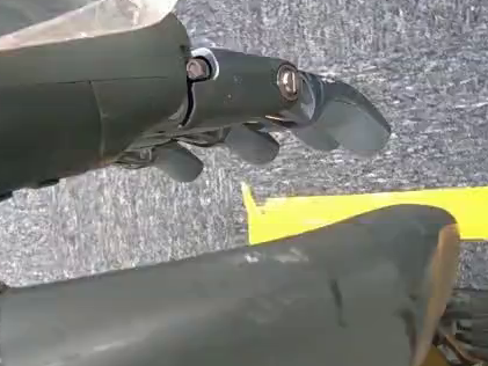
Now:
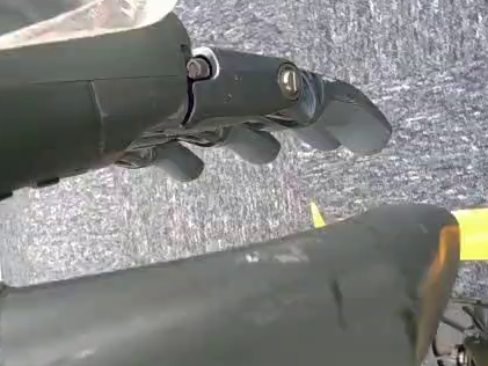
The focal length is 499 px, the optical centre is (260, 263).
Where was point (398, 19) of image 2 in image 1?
[326, 6]
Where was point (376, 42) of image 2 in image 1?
[305, 27]
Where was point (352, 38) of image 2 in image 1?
[283, 22]
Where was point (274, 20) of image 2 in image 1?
out of view
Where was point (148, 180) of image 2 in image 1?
hidden
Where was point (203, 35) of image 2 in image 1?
hidden
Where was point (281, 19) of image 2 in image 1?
out of view
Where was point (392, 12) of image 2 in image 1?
out of view
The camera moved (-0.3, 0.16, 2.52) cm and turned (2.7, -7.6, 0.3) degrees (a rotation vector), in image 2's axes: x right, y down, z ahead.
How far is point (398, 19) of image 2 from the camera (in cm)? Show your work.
In image 1: (326, 6)
Lens distortion: small
Corrected for the turn = (326, 6) rotated by (-2.7, 7.6, -0.3) degrees = (391, 28)
Parallax in y = 28 - 19 = 9 px, too small to triangulate
Estimated depth ≈ 68.6 cm
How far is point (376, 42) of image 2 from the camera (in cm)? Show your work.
In image 1: (305, 27)
Lens distortion: small
Corrected for the turn = (305, 27) rotated by (-2.7, 7.6, -0.3) degrees = (370, 50)
Parallax in y = 50 - 42 = 8 px, too small to triangulate
Estimated depth ≈ 71.1 cm
